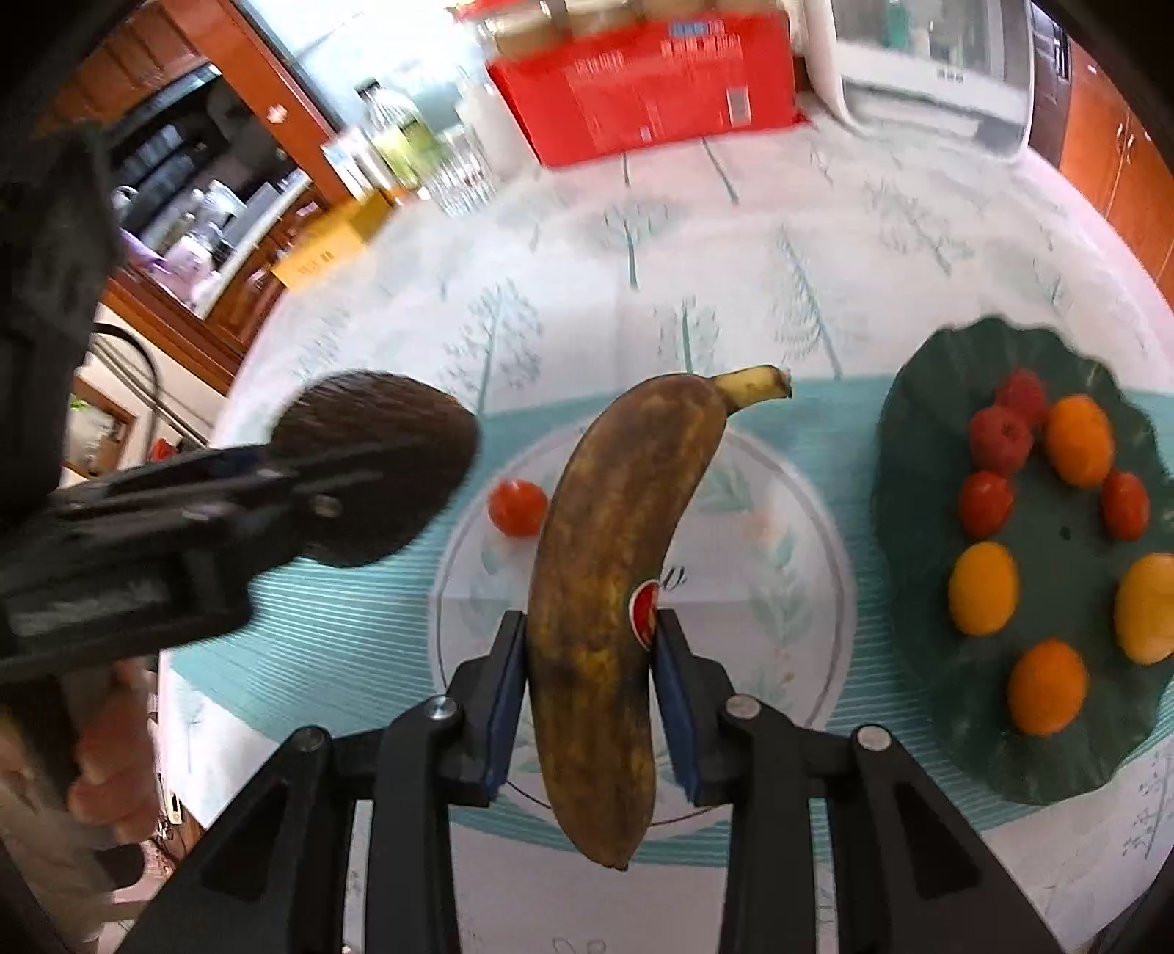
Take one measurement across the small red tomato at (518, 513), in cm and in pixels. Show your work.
Actual size ≈ 2.7 cm
Opposite edges: (518, 480), (518, 537)
Size in pixels = 537 − 480 = 57 px
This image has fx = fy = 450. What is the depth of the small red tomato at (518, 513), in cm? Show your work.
Distance = focal length × actual size / size in pixels = 450 × 2.7 / 57 = 21.3 cm
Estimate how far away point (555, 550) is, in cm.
10.9
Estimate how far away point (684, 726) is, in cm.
7.6
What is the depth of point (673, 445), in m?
0.126
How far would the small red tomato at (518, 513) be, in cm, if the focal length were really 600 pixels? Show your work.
Distance = focal length × actual size / size in pixels = 600 × 2.7 / 57 = 28.4 cm
